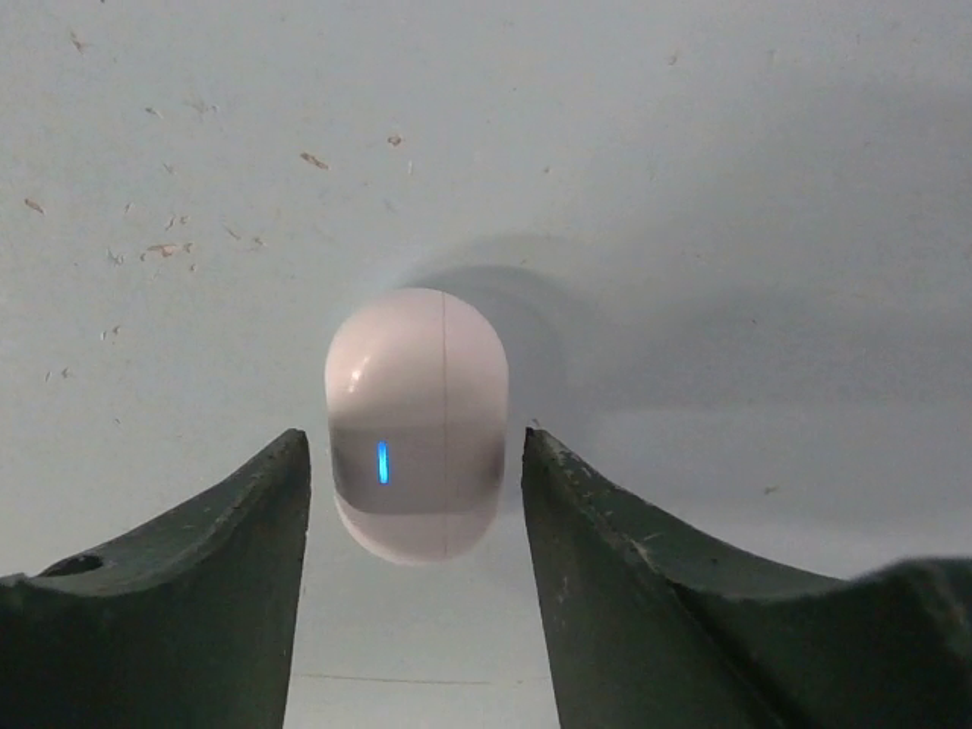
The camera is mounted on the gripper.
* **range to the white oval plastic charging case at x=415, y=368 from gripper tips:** 2.7 centimetres.
